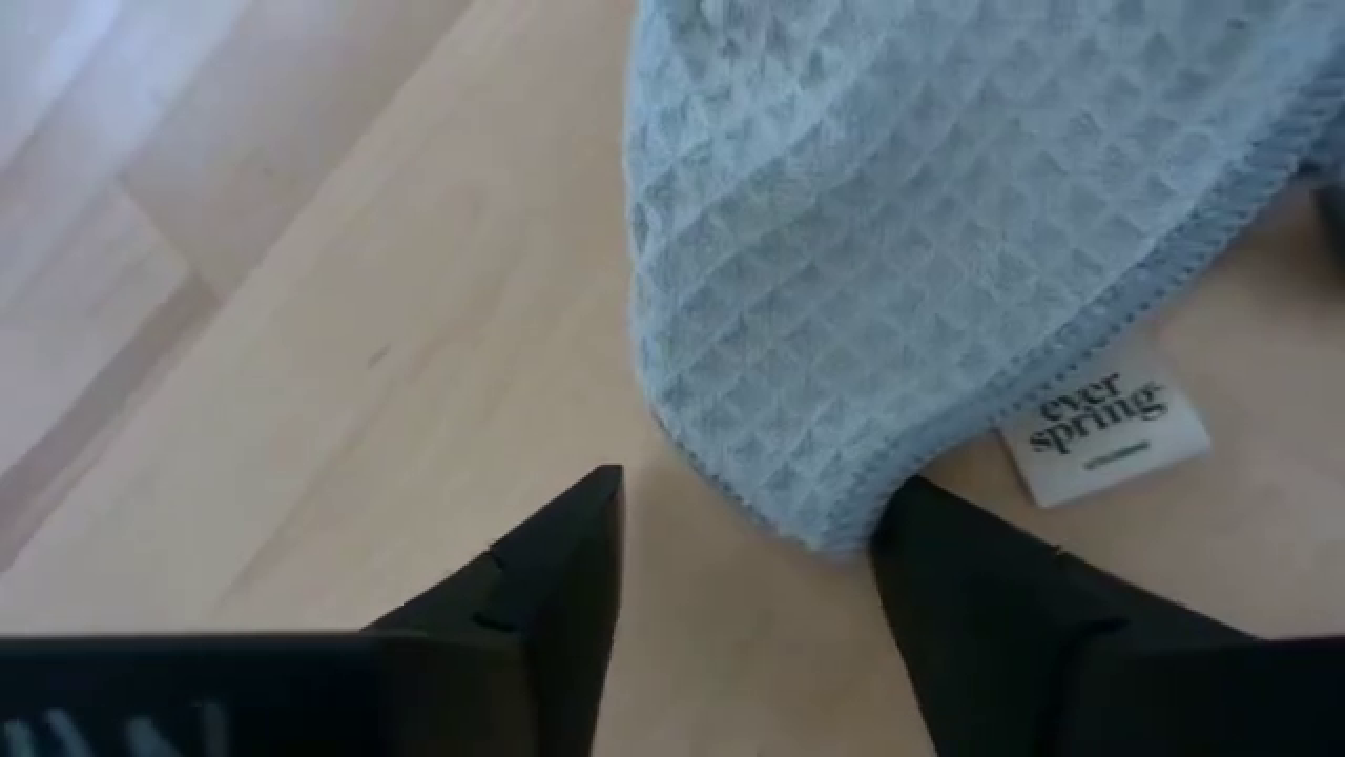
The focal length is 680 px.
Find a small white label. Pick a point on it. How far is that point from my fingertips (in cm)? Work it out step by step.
Where the fingertips would meet: pixel (741, 504), depth: about 11.0 cm
Small white label: pixel (1100, 438), depth: about 10.5 cm
Forward = object depth - fingertip depth = 10.5 - 11.0 = -0.5 cm
Right of the fingertips: about 5.6 cm
Down from the fingertips: about -1.1 cm
Total distance = sqrt(forward^2 + right^2 + down^2) = sqrt((-0.5)^2 + 5.6^2 + (-1.1)^2) = 5.7 cm
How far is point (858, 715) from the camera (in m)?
0.114
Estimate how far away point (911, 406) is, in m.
0.097
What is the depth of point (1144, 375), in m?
0.105
